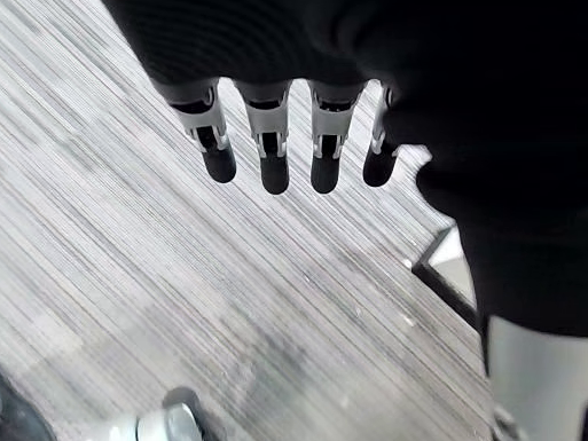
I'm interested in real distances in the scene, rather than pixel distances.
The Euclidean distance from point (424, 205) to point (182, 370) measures 48.2 centimeters.
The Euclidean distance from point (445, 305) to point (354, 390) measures 20.7 centimeters.
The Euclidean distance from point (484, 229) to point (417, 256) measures 58.0 centimeters.
